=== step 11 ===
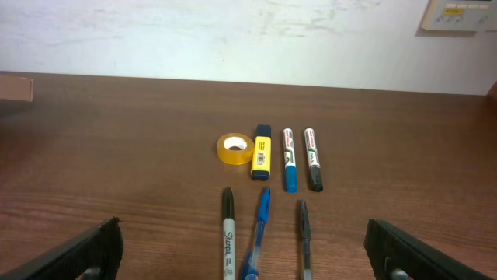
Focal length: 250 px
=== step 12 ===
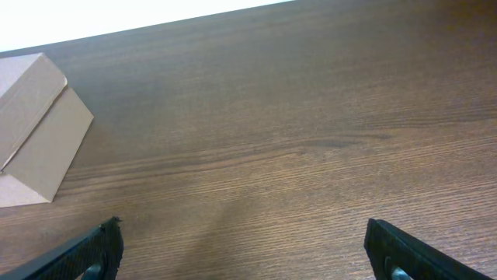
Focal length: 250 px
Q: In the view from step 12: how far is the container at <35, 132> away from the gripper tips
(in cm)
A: 27.1
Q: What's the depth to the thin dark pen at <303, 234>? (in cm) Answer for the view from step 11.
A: 27.2
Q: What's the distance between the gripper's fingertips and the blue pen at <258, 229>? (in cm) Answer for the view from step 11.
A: 19.1
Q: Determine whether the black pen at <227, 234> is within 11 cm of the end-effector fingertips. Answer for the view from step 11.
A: No
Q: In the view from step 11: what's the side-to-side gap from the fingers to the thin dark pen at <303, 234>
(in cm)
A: 6.1 to the right
